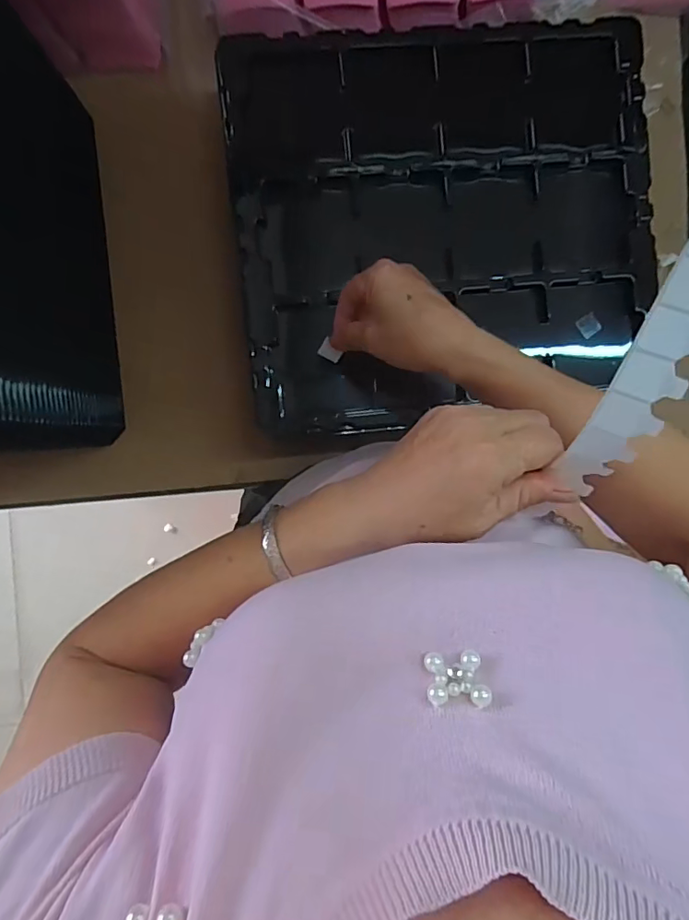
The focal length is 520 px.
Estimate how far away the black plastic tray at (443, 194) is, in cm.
44.8
